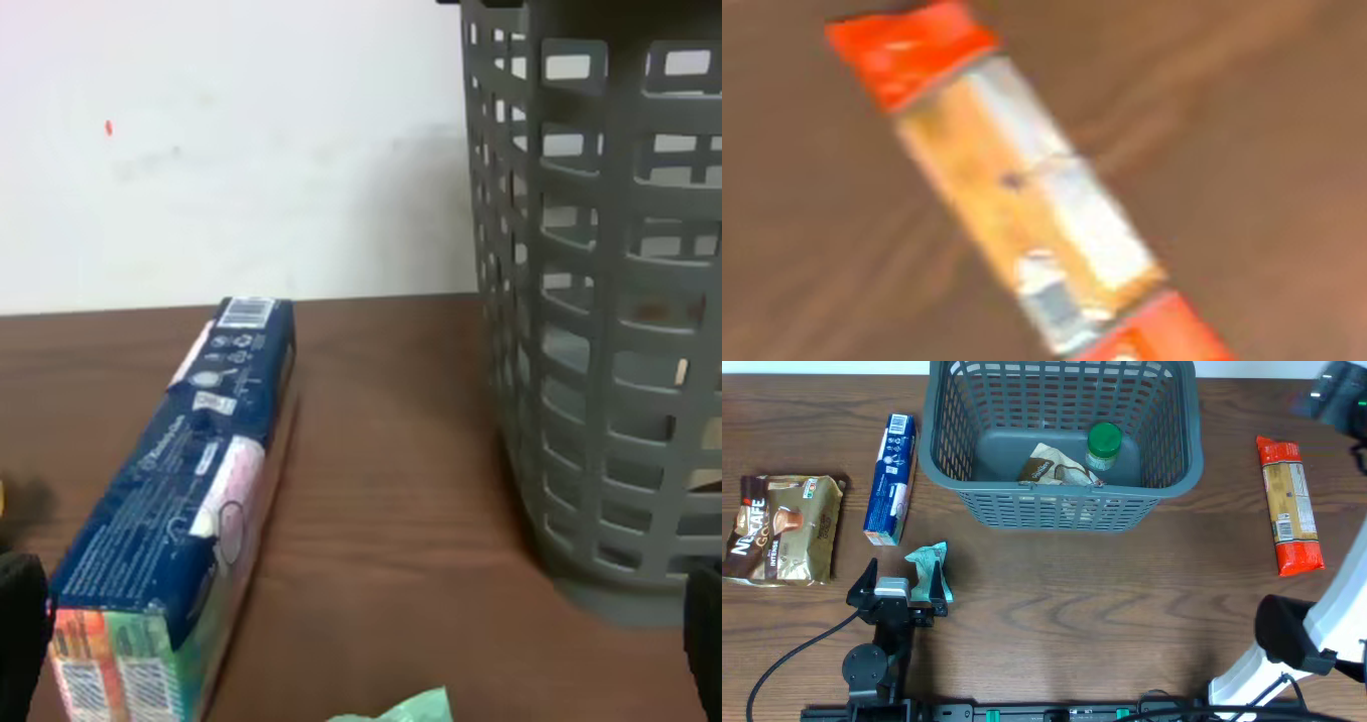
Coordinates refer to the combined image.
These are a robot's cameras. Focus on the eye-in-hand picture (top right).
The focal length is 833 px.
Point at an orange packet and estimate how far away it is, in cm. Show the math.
Position in the image: (1028, 221)
Edge pixels: (976, 244), (1088, 167)
Size in pixels = sqrt((1088 - 976)^2 + (244 - 167)^2) = 136 px
True size ≈ 8.3 cm
Depth = focal length * true size / size in pixels = 833 * 8.3 / 136 = 50.8 cm
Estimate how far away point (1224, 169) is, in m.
0.55
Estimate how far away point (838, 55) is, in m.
0.57
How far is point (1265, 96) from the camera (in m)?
0.57
